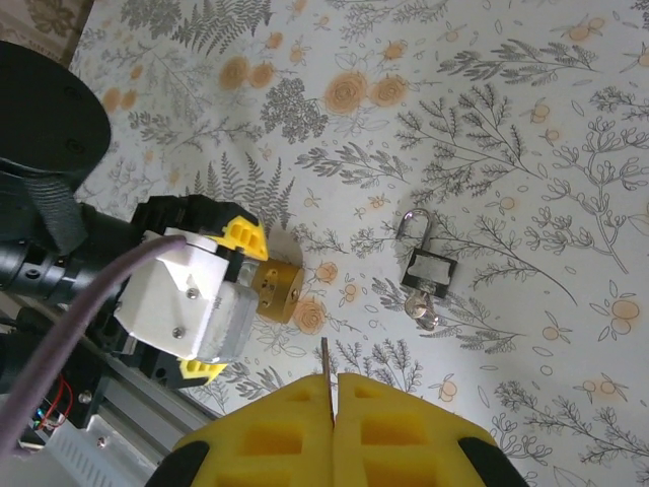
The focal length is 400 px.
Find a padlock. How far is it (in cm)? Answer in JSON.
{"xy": [429, 271], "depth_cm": 27.4}
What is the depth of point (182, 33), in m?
0.488
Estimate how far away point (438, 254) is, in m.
0.288
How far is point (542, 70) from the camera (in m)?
0.280
